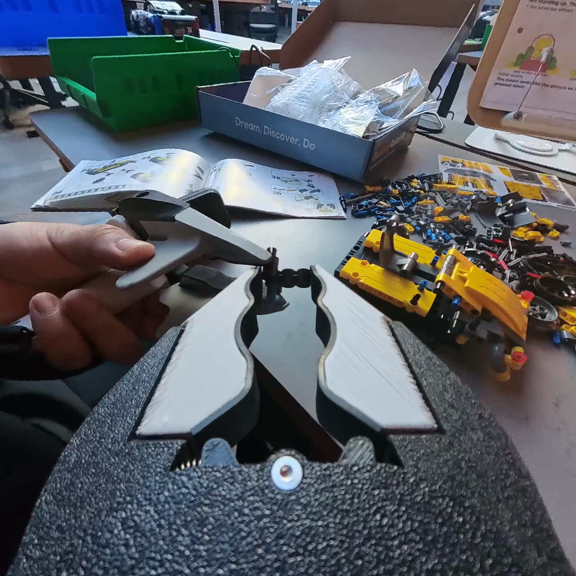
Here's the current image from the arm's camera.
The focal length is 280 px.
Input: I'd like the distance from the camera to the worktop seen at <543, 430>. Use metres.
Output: About 0.175 metres
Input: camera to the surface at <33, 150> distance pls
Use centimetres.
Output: About 206.0 centimetres
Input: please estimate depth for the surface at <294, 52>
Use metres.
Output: About 0.612 metres
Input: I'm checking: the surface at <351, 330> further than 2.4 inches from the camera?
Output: Yes
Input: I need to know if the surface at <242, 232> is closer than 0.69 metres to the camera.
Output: Yes
